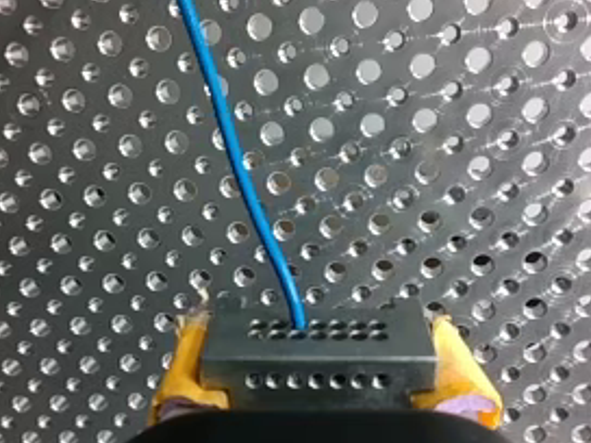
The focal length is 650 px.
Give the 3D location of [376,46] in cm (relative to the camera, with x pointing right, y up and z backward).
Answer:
(3.0, 6.5, -24.7)

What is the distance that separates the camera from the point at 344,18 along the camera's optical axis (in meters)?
0.246

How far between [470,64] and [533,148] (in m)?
0.040

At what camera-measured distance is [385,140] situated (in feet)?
0.842

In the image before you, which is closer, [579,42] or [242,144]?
[579,42]

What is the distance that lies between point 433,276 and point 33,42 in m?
0.187

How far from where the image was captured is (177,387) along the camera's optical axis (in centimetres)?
11.4

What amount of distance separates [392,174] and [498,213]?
0.147ft

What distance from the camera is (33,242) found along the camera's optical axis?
11.54 inches

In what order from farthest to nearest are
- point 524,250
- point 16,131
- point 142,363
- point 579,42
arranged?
point 142,363, point 16,131, point 524,250, point 579,42

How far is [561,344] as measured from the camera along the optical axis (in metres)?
0.270

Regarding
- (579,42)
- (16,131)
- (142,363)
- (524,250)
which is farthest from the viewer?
(142,363)

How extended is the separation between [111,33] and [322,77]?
0.277ft

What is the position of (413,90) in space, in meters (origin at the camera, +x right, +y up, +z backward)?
(0.045, 0.050, -0.250)

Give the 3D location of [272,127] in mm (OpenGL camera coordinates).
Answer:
(-9, 38, -262)

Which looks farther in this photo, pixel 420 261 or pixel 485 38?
pixel 420 261

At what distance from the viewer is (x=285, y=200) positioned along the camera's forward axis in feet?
0.885

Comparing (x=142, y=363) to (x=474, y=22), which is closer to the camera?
(x=474, y=22)

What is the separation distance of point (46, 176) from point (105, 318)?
0.068 metres

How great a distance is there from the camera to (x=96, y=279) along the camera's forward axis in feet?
0.964

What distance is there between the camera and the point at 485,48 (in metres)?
0.242

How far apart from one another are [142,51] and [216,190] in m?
0.061

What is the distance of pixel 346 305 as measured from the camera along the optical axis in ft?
0.915
